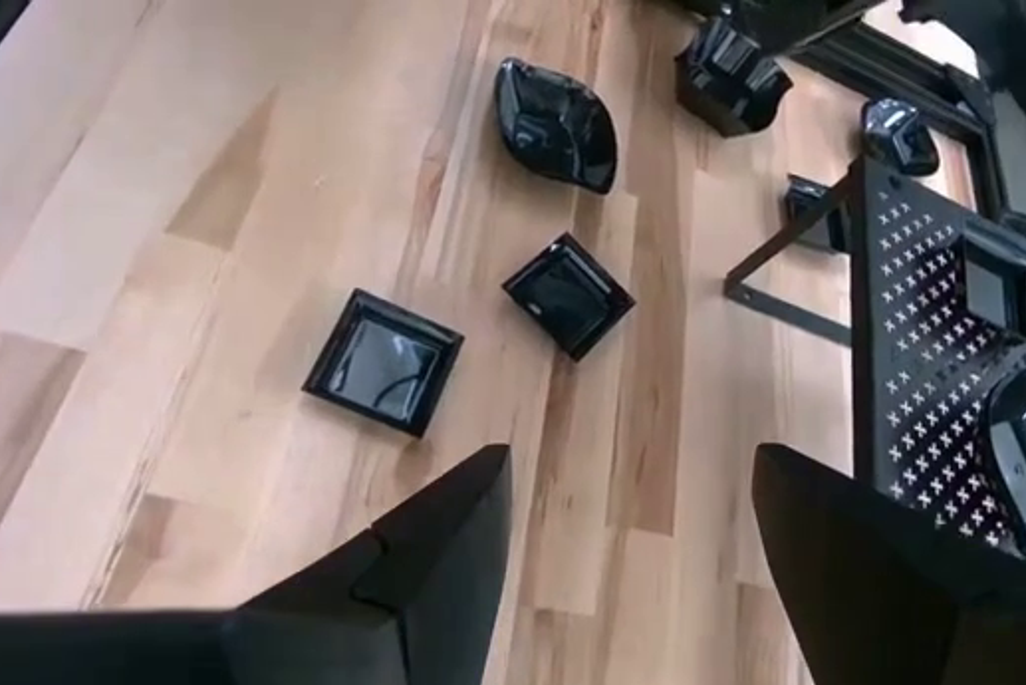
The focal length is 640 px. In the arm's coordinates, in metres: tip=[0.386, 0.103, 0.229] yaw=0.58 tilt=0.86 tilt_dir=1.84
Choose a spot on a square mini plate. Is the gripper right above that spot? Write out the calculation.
Square mini plate: at (385, 360)
Going straight down, the gripper lands at: (437, 595)
Error right in the image: about -0.041 m
Error up in the image: about 0.111 m
Image right, in the arm's axes = (cos(yaw), sin(yaw)) = (cos(0.58), sin(0.58)) = (0.836, 0.548)
Image up, in the arm's axes = (-sin(yaw), cos(yaw)) = (-0.548, 0.836)
Move = error right * image right + error up * image up = -0.041 * (0.836, 0.548) + 0.111 * (-0.548, 0.836) = (-0.095, 0.070) m
New position = tip + move = (0.386, 0.103) + (-0.095, 0.070) = (0.291, 0.173) m
Distance to move = sqrt((-0.095)^2 + 0.070^2) = 0.118 m
Lined up (within 0.02 m)? 0.118 >= 0.02, so no
